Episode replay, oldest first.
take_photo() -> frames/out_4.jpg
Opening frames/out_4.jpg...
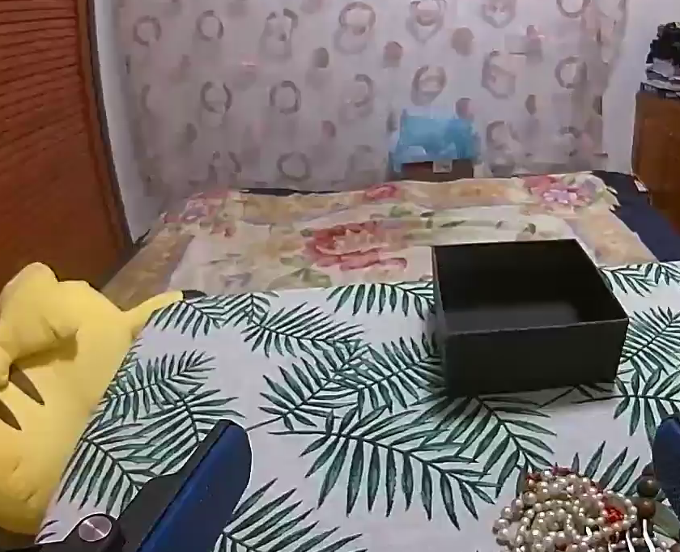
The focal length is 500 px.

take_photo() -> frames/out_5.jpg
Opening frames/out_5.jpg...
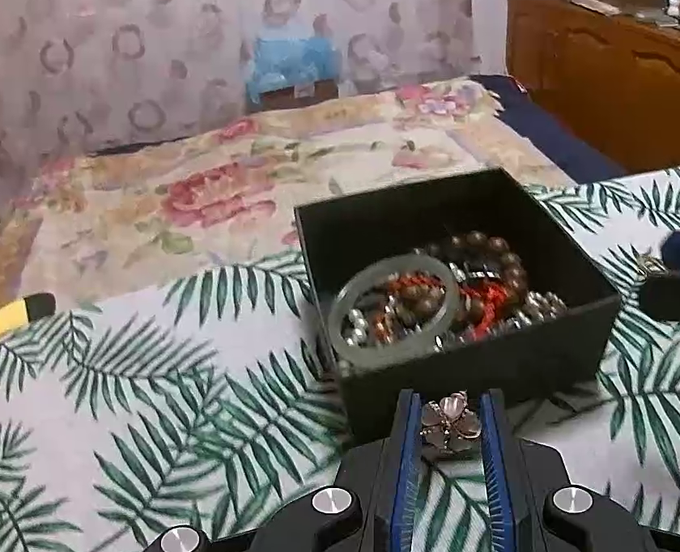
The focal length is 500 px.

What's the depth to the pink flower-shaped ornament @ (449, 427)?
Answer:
0.13 m
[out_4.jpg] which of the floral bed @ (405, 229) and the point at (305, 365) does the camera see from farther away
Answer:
the floral bed @ (405, 229)
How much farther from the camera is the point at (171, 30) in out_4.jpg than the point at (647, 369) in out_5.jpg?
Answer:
1.74 m
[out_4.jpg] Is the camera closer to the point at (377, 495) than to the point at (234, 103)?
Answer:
yes
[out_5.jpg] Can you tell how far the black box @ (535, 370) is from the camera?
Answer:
0.21 m
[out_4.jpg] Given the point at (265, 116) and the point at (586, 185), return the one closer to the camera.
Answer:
the point at (586, 185)
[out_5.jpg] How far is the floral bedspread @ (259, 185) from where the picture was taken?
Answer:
1.06 m
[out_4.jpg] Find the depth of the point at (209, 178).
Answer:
2.28 m
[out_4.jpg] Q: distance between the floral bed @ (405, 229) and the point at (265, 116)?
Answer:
1.14 m
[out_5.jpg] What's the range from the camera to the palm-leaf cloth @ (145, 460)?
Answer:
0.23 m
